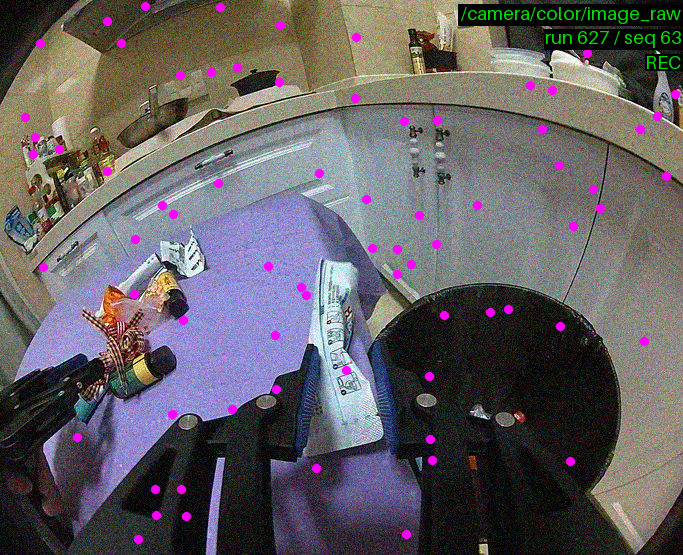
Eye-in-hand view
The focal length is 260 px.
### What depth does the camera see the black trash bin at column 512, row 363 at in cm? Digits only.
29.0

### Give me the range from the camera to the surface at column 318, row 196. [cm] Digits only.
85.1

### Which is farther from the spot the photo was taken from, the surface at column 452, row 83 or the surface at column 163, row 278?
surface at column 452, row 83

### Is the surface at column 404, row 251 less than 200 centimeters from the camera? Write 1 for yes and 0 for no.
1

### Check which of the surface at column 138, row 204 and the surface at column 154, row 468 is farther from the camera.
surface at column 138, row 204

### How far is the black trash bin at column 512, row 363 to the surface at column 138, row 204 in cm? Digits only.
95.6

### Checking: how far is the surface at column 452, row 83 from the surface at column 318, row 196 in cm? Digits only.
60.7

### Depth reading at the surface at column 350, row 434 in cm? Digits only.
10.3

